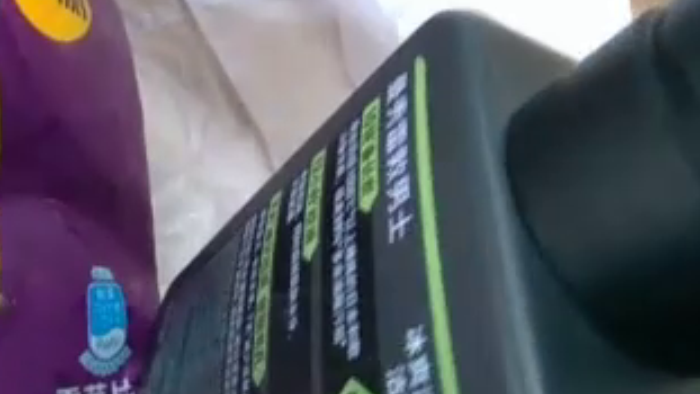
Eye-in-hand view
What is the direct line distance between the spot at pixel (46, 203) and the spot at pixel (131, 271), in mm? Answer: roughly 26 mm
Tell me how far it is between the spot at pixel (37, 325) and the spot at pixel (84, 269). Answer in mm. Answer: Just about 14 mm.
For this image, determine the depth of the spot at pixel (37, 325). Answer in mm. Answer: The spot at pixel (37, 325) sits about 126 mm away.
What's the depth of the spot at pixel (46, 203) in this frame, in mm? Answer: I'd estimate 128 mm.
